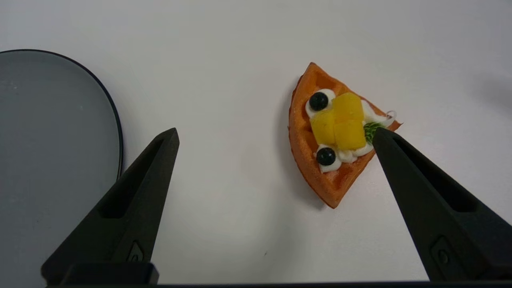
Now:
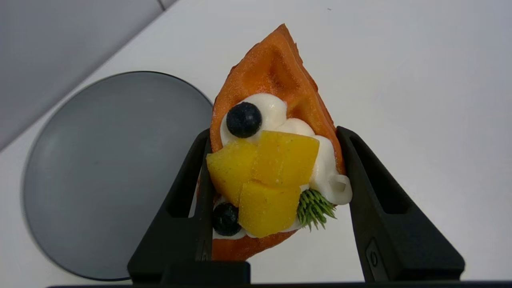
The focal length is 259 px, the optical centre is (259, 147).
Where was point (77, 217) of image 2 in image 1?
out of view
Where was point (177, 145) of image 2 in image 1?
[64, 130]
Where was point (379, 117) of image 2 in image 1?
[286, 25]
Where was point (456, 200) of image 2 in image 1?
[390, 86]
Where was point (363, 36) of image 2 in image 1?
out of view
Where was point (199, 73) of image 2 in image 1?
[71, 43]
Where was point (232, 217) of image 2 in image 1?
moved
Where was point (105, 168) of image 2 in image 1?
out of view
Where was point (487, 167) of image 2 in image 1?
[414, 40]
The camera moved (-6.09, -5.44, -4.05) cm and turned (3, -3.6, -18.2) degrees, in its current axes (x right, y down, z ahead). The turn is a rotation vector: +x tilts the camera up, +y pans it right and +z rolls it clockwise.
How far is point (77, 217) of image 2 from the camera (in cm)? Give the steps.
Match in image 1: out of view, so can't triangulate
Estimated depth ≈ 26.9 cm
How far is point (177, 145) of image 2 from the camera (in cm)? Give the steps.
Match in image 1: (64, 130)
Lens distortion: small
Corrected for the turn = (64, 130) rotated by (-3, 3.6, 18.2) degrees = (102, 89)
Shift in x = 102 − 177 = -75 px
Pixels from centre = 102 − 259 = -157 px
Depth = (focal length × move right − pixels from centre × move ahead) ÷ shift = (259 × (-6.09) − (-157) × (-4.05)) ÷ (-75) = (-1577.31 − 635.85) ÷ (-75) = -2213.16 ÷ (-75) = 29.5 cm
